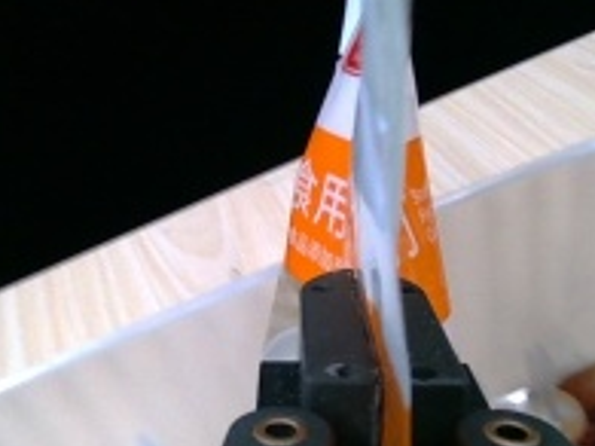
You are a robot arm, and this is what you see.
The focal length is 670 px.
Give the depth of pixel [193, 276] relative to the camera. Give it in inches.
13.1 inches
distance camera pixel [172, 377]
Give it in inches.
7.5 inches
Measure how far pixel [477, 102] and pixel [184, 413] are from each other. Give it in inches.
10.5 inches
